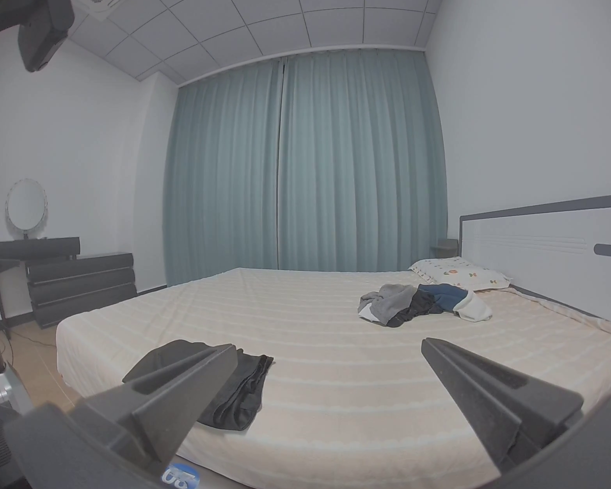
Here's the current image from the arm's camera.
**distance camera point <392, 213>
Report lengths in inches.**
About 70.3 in.

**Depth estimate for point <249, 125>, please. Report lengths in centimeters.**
About 205.4 cm.

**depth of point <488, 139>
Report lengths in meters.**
About 0.948 m.

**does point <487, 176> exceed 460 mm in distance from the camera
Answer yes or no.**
Yes.

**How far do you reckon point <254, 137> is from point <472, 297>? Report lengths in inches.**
About 91.3 in.

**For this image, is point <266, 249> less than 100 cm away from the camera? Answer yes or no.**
No.

